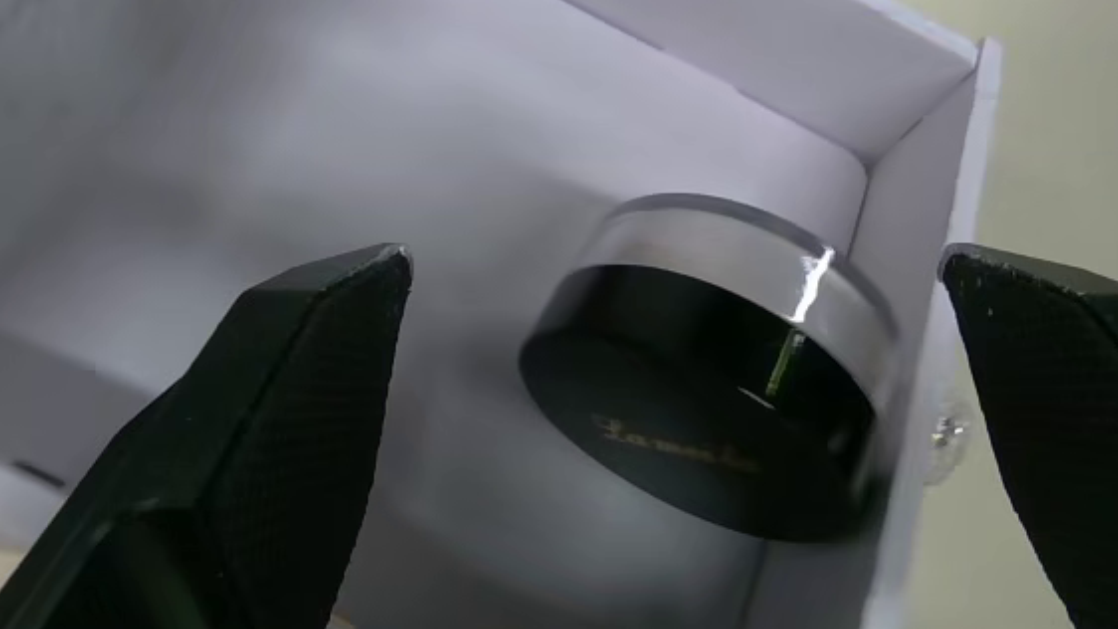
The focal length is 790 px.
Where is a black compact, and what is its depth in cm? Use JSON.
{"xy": [713, 351], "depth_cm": 10.1}
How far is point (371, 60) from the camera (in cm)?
17.2
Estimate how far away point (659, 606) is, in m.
0.132
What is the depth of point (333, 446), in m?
0.074
